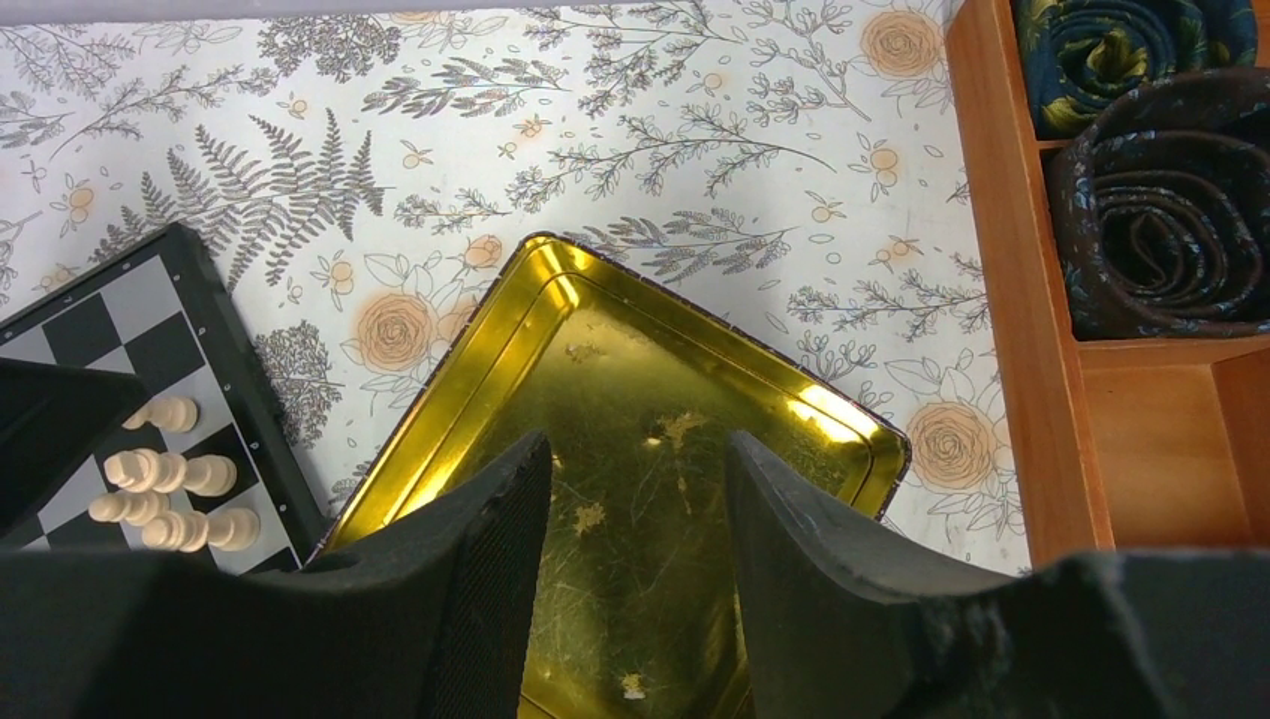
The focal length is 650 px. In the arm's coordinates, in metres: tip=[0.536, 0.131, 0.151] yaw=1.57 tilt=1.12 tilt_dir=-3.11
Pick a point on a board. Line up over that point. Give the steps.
Board: at (143, 318)
Where the gripper would land: (664, 484)
Gap right in the image ≈ -0.247 m
Gap up in the image ≈ 0.079 m
Image right, in the arm's axes = (cos(yaw), sin(yaw)) = (cos(1.57), sin(1.57)) = (0.001, 1.000)
Image up, in the arm's axes = (-sin(yaw), cos(yaw)) = (-1.000, 0.001)
Move = gap right · image right + gap up · image up = -0.247 · (0.001, 1.000) + 0.079 · (-1.000, 0.001) = (-0.079, -0.247) m
Target = tip + move = (0.536, 0.131) + (-0.079, -0.247) = (0.457, -0.116) m
Distance to move = √((-0.079)² + (-0.247)²) = 0.259 m
Lined up already (within 0.02 m)? 0.259 ≥ 0.02, so no
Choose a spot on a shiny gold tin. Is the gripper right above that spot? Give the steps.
Shiny gold tin: at (589, 358)
Where the gripper would land: (664, 484)
Gap right in the image ≈ -0.034 m
Gap up in the image ≈ 0.057 m
Image right, in the arm's axes = (cos(yaw), sin(yaw)) = (cos(1.57), sin(1.57)) = (0.001, 1.000)
Image up, in the arm's axes = (-sin(yaw), cos(yaw)) = (-1.000, 0.001)
Move = gap right · image right + gap up · image up = -0.034 · (0.001, 1.000) + 0.057 · (-1.000, 0.001) = (-0.057, -0.034) m
Target = tip + move = (0.536, 0.131) + (-0.057, -0.034) = (0.479, 0.097) m
Distance to move = √((-0.057)² + (-0.034)²) = 0.066 m
Lined up (within 0.02 m)? 0.066 ≥ 0.02, so no
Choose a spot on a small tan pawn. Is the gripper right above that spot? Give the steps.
Small tan pawn: at (235, 525)
Where the gripper would land: (664, 484)
Gap right in the image ≈ -0.179 m
Gap up in the image ≈ -0.017 m
Image right, in the arm's axes = (cos(yaw), sin(yaw)) = (cos(1.57), sin(1.57)) = (0.001, 1.000)
Image up, in the arm's axes = (-sin(yaw), cos(yaw)) = (-1.000, 0.001)
Move = gap right · image right + gap up · image up = -0.179 · (0.001, 1.000) + (-0.017) · (-1.000, 0.001) = (0.017, -0.179) m
Target = tip + move = (0.536, 0.131) + (0.017, -0.179) = (0.553, -0.048) m
Distance to move = √(0.017² + (-0.179)²) = 0.180 m
Lined up (within 0.02 m)? 0.180 ≥ 0.02, so no
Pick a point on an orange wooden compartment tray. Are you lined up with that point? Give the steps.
Orange wooden compartment tray: at (1140, 412)
Where the gripper would land: (664, 484)
Gap right in the image ≈ 0.205 m
Gap up in the image ≈ 0.027 m
Image right, in the arm's axes = (cos(yaw), sin(yaw)) = (cos(1.57), sin(1.57)) = (0.001, 1.000)
Image up, in the arm's axes = (-sin(yaw), cos(yaw)) = (-1.000, 0.001)
Move = gap right · image right + gap up · image up = 0.205 · (0.001, 1.000) + 0.027 · (-1.000, 0.001) = (-0.027, 0.205) m
Target = tip + move = (0.536, 0.131) + (-0.027, 0.205) = (0.509, 0.336) m
Distance to move = √((-0.027)² + 0.205²) = 0.207 m
Lined up (within 0.02 m)? 0.207 ≥ 0.02, so no
